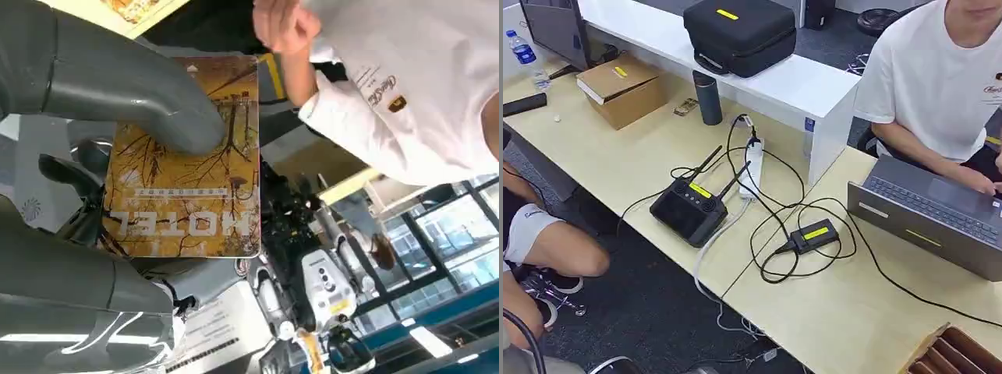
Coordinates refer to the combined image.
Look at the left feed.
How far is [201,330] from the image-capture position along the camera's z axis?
24.395 ft

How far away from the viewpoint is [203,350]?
7316 millimetres

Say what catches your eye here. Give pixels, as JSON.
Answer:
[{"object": "hotel key card", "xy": [183, 163]}]

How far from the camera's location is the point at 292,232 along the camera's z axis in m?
1.938

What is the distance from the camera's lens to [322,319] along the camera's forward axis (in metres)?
1.721
